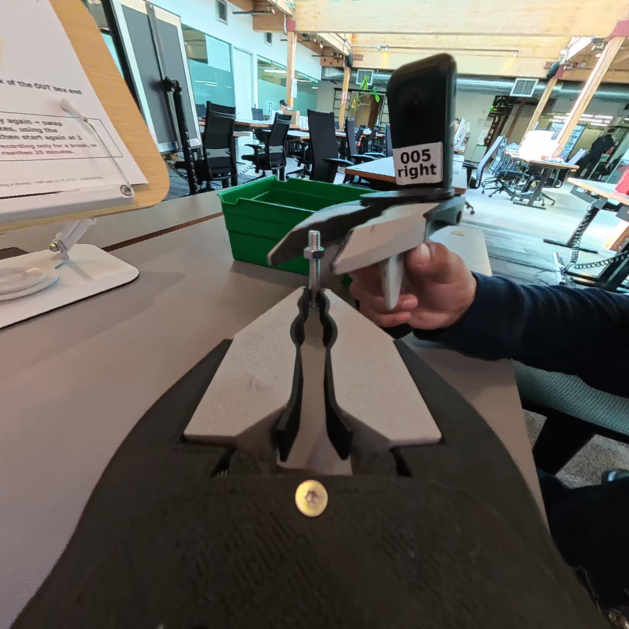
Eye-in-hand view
Is it the case that point [575, 242] is closer to the camera than the hex nut seen at [314, 254]? -> No.
How far is the green bin seen at [258, 218] from where the picture was taken, in inches? -> 14.7
Pick the farther one: point [199, 173] or the grey table seen at [102, 357]. -> point [199, 173]
Give the range difference of point [626, 429] relative to point [386, 441]. Use inches. -> 10.3
